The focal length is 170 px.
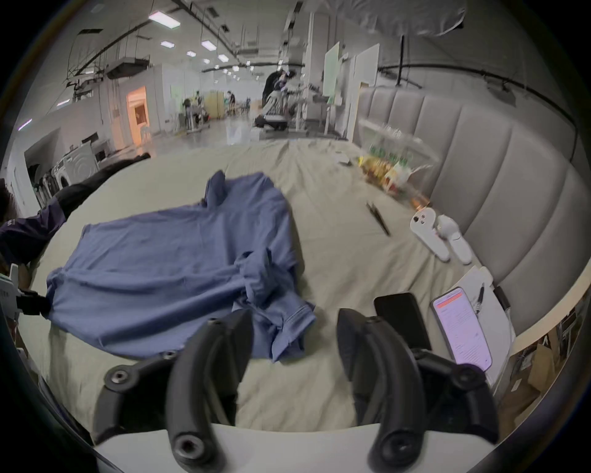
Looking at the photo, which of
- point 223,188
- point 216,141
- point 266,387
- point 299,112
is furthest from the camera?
point 299,112

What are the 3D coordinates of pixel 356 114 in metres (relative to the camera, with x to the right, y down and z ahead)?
(0.331, -0.669, 0.767)

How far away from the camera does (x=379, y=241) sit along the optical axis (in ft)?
1.009

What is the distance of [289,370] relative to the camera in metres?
0.155

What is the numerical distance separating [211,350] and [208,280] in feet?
0.628

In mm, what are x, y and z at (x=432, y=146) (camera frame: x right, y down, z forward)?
(408, -272, 371)

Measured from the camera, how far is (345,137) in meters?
3.023

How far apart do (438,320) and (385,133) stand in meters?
0.394

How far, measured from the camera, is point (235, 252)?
27.0 centimetres

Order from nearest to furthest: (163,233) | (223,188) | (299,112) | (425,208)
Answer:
(163,233) → (425,208) → (223,188) → (299,112)

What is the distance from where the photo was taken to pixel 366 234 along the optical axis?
31.8 cm

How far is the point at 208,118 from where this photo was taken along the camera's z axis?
16.528 feet

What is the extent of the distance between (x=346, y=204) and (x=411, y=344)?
311 mm

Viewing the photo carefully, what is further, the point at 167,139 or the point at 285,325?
the point at 167,139

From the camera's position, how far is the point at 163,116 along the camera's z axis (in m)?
4.057

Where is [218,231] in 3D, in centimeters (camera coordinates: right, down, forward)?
(-14.4, -1.1, 30.5)

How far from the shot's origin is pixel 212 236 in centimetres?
29.7

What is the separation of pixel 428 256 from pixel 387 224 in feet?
0.372

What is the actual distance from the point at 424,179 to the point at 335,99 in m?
3.527

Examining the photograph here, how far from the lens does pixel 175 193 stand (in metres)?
0.409

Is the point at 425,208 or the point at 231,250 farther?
the point at 425,208

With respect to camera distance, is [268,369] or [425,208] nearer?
[268,369]

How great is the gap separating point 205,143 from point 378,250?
3.712 metres
